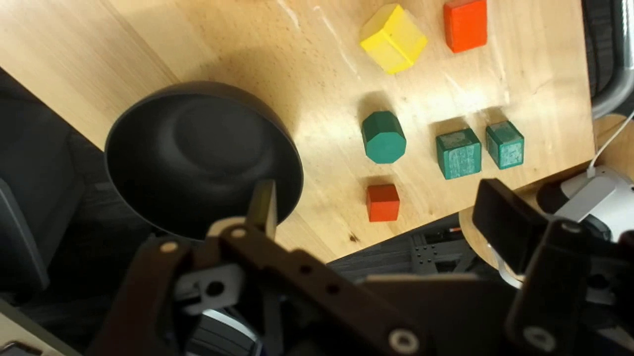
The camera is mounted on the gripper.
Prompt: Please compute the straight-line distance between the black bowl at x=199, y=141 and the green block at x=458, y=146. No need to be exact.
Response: Somewhere around 27 cm.

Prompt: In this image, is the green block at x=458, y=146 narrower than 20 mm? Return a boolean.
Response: False

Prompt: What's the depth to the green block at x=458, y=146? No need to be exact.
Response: Roughly 38 cm from the viewpoint.

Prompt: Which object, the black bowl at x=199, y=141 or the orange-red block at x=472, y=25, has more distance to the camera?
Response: The farther one is the black bowl.

